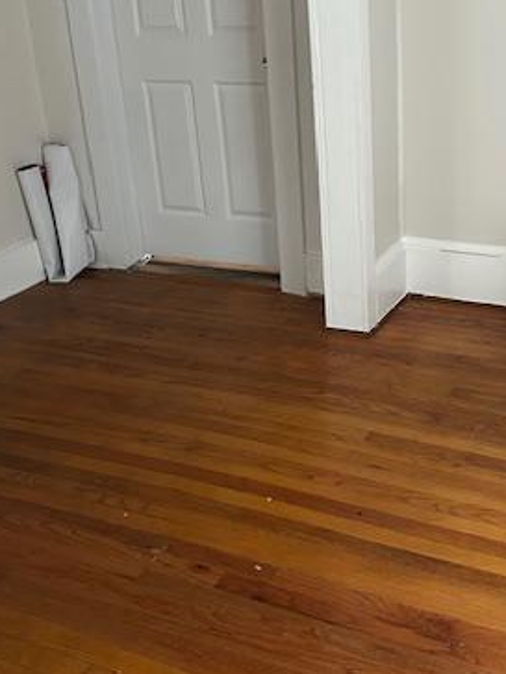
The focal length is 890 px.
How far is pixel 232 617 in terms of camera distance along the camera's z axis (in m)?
2.04

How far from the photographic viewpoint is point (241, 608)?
2067mm

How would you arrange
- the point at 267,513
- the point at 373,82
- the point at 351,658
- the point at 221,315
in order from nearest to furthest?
the point at 351,658, the point at 267,513, the point at 373,82, the point at 221,315

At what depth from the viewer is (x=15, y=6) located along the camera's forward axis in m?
3.83

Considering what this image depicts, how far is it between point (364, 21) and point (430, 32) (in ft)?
1.32

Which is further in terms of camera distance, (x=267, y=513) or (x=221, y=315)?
(x=221, y=315)

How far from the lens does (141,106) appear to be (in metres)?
3.93

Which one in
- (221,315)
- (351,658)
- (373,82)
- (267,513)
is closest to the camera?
(351,658)

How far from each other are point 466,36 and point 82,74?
169 centimetres

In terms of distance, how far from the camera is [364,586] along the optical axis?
2.09m

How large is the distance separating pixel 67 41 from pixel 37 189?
0.66 metres

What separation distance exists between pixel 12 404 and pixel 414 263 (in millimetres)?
1593

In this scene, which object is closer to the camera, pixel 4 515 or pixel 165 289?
pixel 4 515

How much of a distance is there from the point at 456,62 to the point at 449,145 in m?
0.31

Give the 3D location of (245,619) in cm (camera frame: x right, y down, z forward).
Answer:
(-1, 62, 203)

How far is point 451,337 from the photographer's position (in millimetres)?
3194

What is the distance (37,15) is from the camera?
3.86 meters

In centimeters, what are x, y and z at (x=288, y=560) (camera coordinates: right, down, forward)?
(9, 53, 219)

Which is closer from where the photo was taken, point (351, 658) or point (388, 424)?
point (351, 658)

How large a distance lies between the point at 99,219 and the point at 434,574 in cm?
255

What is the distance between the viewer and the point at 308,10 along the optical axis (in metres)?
3.02

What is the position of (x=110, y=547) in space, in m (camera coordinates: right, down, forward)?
(-0.35, 0.52, 2.31)

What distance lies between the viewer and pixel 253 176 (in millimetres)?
3812
